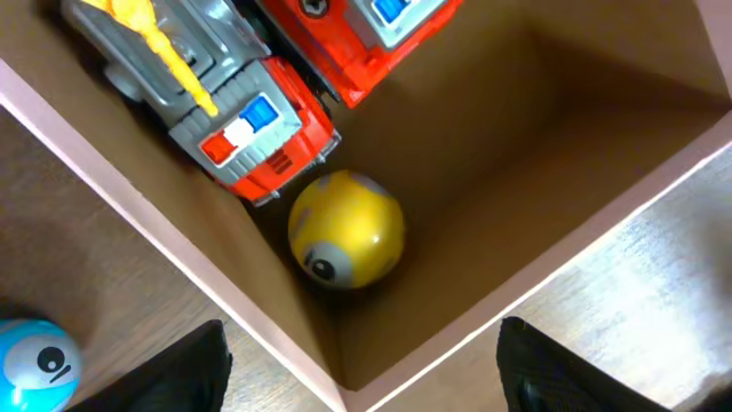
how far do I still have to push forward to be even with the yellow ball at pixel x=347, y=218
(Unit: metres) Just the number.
0.078
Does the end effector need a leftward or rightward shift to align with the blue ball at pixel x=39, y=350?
left
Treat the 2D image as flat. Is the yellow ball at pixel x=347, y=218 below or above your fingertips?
above
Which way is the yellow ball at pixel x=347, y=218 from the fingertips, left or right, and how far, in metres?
0.008 to the left
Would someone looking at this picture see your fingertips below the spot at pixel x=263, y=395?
no
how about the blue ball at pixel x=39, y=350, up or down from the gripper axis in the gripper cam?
down
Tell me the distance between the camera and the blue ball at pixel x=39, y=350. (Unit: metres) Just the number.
0.182
